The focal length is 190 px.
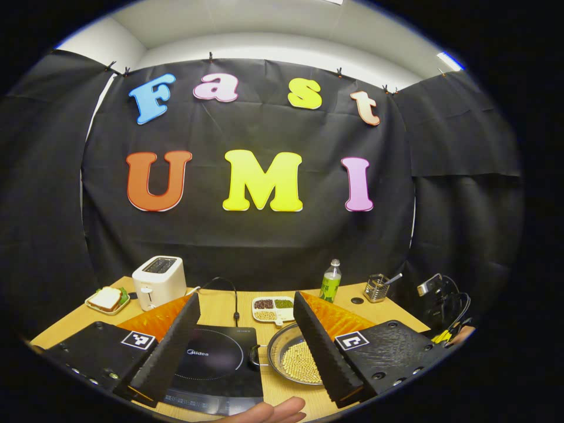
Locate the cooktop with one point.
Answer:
[218, 364]

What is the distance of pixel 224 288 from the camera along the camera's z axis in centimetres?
73.9

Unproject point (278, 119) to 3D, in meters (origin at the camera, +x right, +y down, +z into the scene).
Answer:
(-0.002, -0.502, 0.810)

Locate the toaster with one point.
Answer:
[158, 281]

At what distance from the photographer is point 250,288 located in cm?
79.5

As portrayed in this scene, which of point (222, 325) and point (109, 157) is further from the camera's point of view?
point (109, 157)

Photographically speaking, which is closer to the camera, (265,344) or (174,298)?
(265,344)

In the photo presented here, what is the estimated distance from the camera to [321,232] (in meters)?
0.844

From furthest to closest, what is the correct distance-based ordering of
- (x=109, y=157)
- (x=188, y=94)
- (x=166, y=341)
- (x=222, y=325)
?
1. (x=188, y=94)
2. (x=109, y=157)
3. (x=222, y=325)
4. (x=166, y=341)

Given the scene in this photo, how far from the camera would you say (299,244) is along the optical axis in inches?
32.88

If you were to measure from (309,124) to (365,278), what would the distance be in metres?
0.923

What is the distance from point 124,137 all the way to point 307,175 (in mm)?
898

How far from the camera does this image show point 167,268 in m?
0.464

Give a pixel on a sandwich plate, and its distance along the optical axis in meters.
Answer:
(107, 301), 0.306 meters

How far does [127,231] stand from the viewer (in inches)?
24.02

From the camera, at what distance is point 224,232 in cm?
76.0

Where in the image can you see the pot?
[289, 352]

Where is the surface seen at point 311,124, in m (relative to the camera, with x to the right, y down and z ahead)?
(0.164, -0.500, 0.858)

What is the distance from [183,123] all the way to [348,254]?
1036mm

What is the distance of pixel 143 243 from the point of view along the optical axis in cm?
64.1

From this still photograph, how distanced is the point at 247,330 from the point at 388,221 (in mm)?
843
